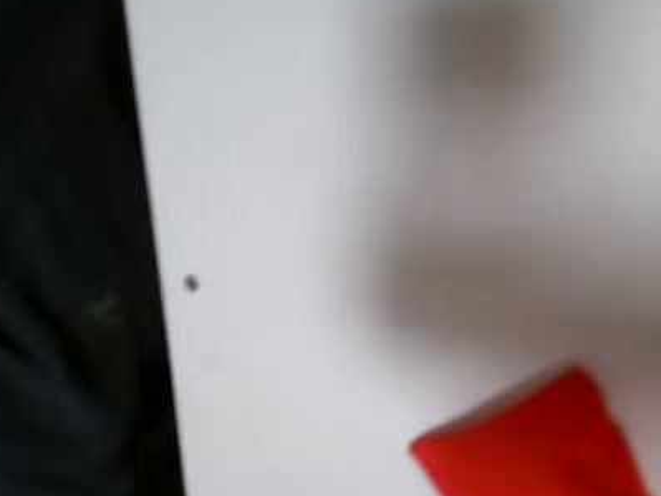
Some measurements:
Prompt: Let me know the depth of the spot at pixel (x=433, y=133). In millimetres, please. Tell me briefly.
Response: From where the picture was taken, the spot at pixel (x=433, y=133) is about 195 millimetres away.

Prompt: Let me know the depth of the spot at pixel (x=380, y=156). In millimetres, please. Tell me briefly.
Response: From where the picture was taken, the spot at pixel (x=380, y=156) is about 207 millimetres away.

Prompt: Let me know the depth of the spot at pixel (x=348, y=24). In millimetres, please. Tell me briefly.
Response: From where the picture was taken, the spot at pixel (x=348, y=24) is about 197 millimetres away.

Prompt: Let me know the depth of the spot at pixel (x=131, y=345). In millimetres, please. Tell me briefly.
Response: From where the picture was taken, the spot at pixel (x=131, y=345) is about 391 millimetres away.

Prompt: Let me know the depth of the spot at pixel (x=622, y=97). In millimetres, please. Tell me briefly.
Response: From where the picture was taken, the spot at pixel (x=622, y=97) is about 166 millimetres away.

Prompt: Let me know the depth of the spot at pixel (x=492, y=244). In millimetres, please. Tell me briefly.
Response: From where the picture was taken, the spot at pixel (x=492, y=244) is about 198 millimetres away.

